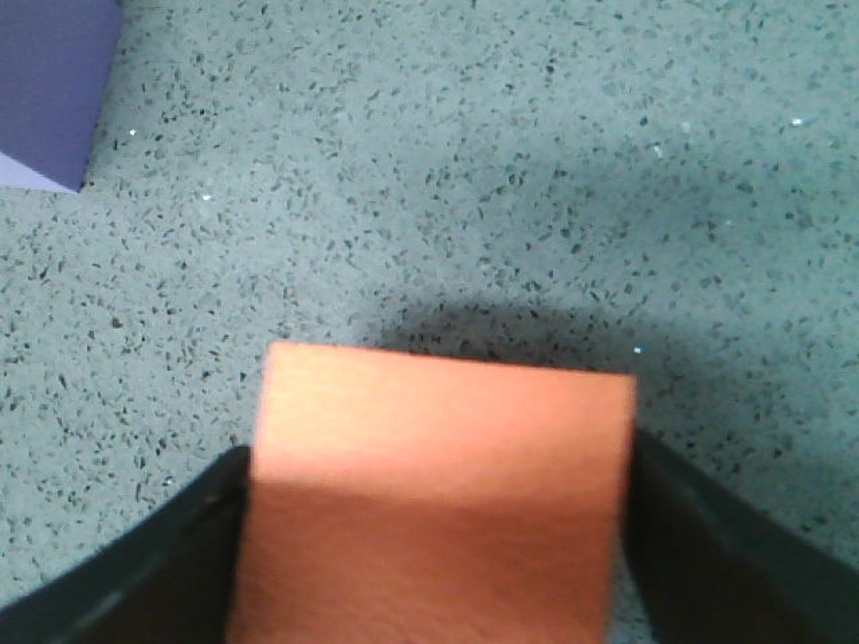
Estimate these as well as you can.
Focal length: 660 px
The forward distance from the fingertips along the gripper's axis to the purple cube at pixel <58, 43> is 9.2 cm.
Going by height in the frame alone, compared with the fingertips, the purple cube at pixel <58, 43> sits higher.
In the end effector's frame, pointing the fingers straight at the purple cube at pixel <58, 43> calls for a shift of 10.1 cm left and 7.4 cm up.
